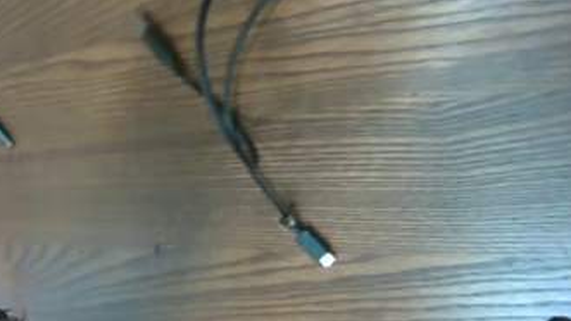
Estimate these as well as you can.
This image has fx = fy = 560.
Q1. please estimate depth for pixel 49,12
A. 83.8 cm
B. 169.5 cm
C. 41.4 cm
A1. C.

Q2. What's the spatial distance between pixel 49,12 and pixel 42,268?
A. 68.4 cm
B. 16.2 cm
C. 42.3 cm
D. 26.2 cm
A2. D.

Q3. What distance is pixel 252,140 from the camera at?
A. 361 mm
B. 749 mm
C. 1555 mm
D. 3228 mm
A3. A.

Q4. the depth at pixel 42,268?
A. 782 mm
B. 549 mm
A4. B.

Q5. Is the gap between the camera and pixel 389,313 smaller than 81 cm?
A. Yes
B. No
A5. A.

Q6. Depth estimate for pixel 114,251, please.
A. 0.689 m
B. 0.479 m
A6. B.

